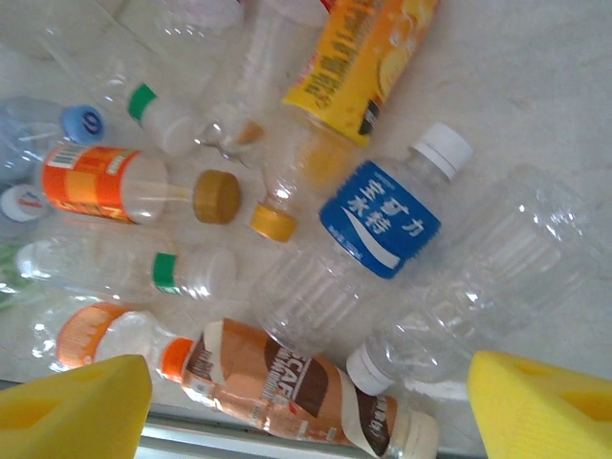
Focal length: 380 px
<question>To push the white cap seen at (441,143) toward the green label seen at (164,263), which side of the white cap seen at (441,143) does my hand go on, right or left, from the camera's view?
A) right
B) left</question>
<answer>A</answer>
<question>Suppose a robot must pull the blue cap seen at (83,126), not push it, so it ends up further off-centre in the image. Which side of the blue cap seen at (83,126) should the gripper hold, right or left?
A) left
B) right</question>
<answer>A</answer>
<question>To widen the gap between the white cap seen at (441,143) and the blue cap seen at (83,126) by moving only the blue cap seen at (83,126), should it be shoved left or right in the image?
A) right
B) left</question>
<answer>B</answer>
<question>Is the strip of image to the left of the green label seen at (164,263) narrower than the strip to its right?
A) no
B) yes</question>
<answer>B</answer>
